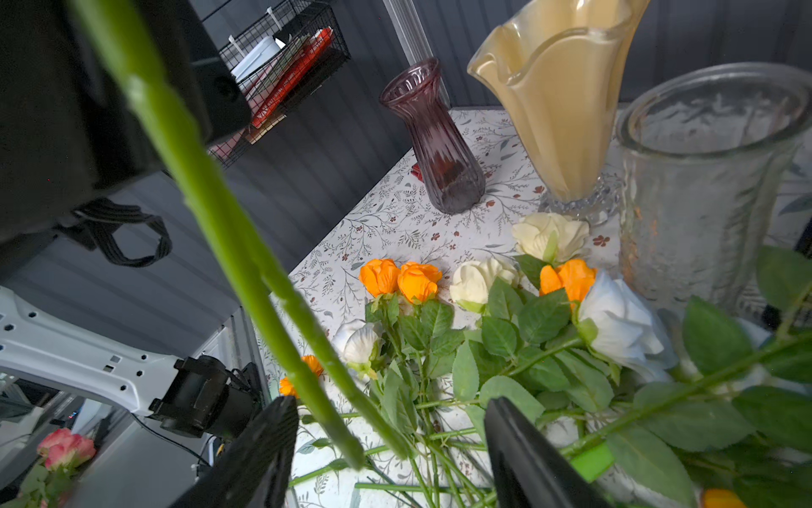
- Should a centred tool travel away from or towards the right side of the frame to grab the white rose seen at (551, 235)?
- Towards.
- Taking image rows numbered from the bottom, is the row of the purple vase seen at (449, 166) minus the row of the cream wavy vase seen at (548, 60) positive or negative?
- Negative.
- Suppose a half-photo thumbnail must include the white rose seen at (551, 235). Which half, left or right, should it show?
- Right.
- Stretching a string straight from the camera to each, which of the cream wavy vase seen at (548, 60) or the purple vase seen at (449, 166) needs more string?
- The purple vase.
